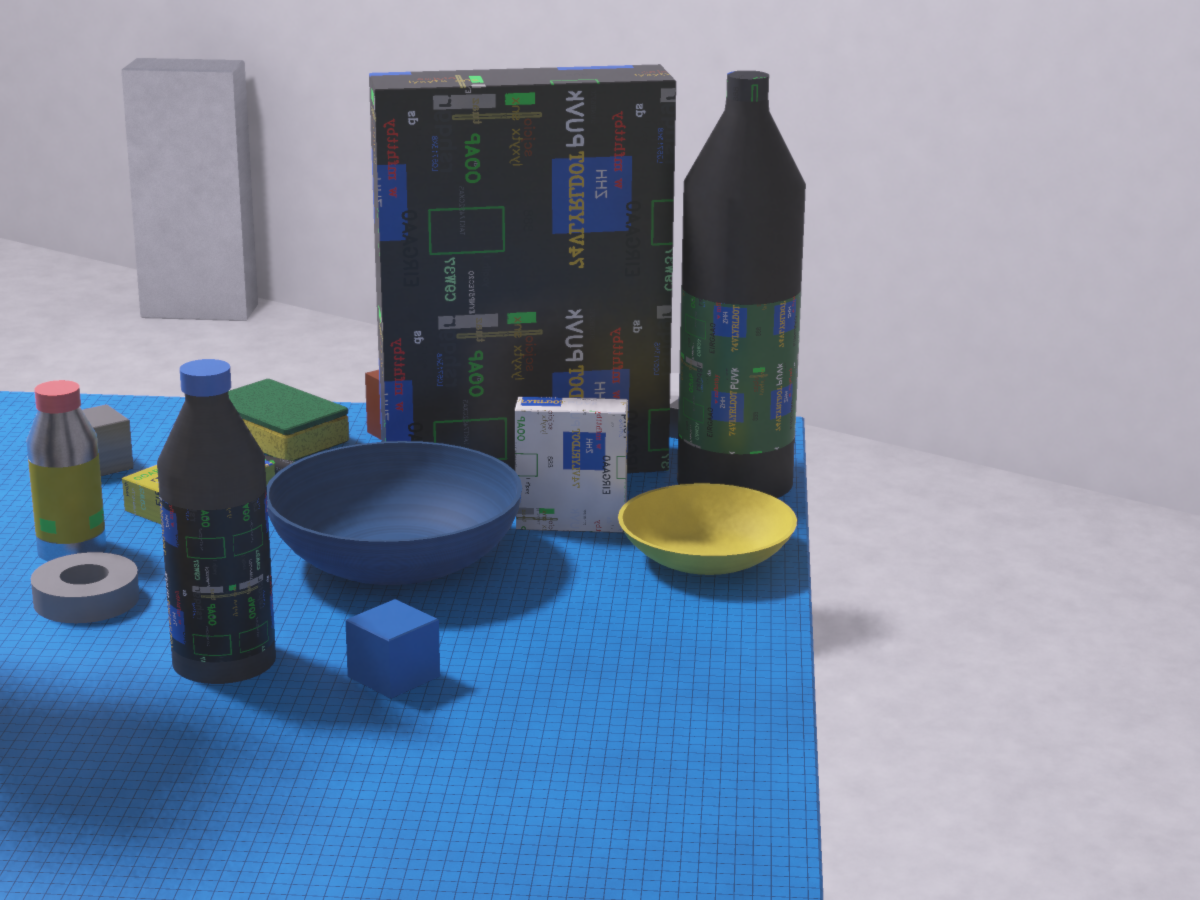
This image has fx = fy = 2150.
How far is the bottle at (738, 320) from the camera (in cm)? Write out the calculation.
Real size ~ 30.3 cm
Endpoints: (732, 485), (749, 70)
Size in the image = sqrt((749 - 732)**2 + (485 - 70)**2) = 415 px
Depth = focal length * real size / size in the image = 2150 * 30.3 / 415 = 157.0 cm
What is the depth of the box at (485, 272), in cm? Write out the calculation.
Real size ~ 21.8 cm
Endpoints: (376, 276), (672, 267)
Size in the image = sqrt((672 - 376)**2 + (276 - 267)**2) = 296 px
Depth = focal length * real size / size in the image = 2150 * 21.8 / 296 = 158.3 cm
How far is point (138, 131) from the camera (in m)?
4.547
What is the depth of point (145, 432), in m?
1.718
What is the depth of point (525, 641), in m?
1.383
